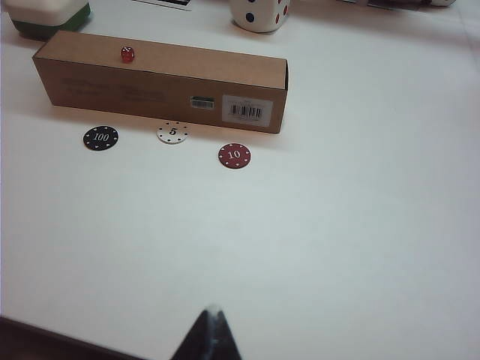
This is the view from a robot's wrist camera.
Operator: I need the 3D location of the large die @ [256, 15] in the camera's coordinate frame (x right, y down, z forward). What is it in cm?
Robot: [1.9, -27.0, 56.5]
Operator: What translation vector, in cm, points from the camera to the red chip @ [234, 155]? Axes: x right, y down, z forward.
Robot: [-1.2, -2.8, 40.5]
